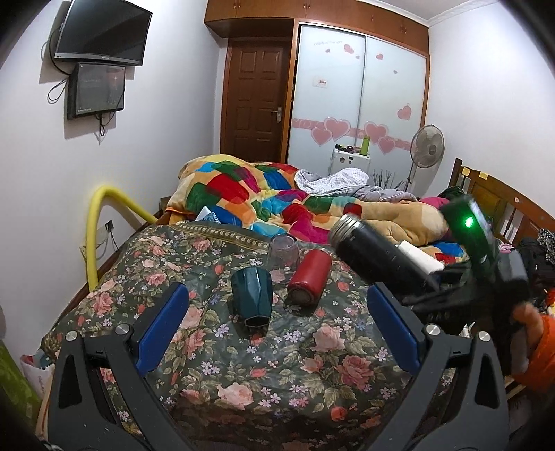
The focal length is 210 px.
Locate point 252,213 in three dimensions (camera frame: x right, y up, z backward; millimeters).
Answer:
(-95, 36, -790)

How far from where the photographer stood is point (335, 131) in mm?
2060

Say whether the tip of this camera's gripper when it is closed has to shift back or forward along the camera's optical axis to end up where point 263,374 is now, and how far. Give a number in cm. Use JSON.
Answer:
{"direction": "forward", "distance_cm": 12.4}

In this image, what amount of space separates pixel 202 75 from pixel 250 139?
3.672 feet

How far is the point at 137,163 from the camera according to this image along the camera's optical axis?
50.37 inches

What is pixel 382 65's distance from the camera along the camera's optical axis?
1611 millimetres

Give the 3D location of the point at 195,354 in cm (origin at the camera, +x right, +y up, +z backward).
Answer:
(-12.9, -20.7, -27.2)

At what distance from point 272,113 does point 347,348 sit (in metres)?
2.812

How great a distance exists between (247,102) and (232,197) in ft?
7.547

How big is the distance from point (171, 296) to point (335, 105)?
2320 millimetres

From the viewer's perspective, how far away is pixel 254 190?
0.951 meters

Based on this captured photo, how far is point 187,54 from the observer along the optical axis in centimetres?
148.3

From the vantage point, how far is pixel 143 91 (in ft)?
3.610

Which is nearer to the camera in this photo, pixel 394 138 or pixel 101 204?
pixel 101 204

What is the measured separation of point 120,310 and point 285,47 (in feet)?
10.109

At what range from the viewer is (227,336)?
311 mm

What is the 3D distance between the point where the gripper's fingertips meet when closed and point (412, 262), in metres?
0.172

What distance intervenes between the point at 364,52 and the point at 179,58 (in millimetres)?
1860

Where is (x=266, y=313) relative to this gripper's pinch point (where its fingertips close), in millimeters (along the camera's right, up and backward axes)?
(-17, -104, -181)

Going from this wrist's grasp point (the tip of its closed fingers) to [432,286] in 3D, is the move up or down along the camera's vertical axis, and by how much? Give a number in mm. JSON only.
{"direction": "down", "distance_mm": 35}

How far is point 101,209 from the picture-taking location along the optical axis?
3.156 feet

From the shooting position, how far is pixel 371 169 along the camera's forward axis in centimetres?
216.8

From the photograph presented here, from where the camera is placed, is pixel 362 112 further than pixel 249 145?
No

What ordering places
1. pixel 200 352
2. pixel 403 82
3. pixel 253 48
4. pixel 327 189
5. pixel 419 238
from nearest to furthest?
1. pixel 200 352
2. pixel 419 238
3. pixel 327 189
4. pixel 403 82
5. pixel 253 48

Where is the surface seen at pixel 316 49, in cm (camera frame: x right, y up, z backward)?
(39.7, 180.7, -164.8)

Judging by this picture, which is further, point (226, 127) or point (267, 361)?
point (226, 127)

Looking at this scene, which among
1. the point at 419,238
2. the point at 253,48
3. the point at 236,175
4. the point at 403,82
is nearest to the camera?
the point at 419,238
